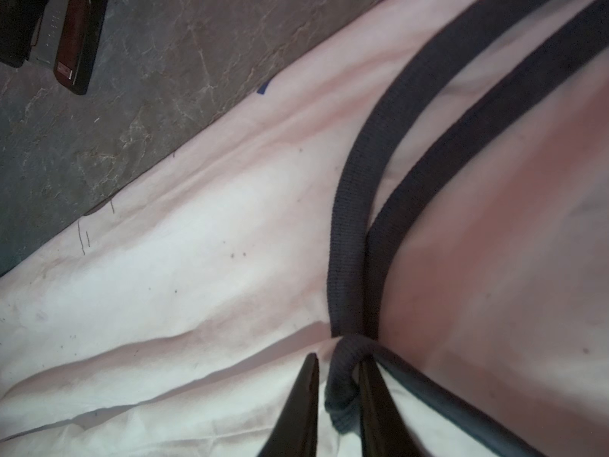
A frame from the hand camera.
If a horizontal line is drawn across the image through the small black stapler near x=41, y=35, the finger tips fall below it.
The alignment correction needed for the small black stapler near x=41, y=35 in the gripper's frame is 0.186 m left and 0.114 m up.
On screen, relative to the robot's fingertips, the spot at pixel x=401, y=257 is higher.
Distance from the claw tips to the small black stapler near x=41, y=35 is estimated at 0.258 m.
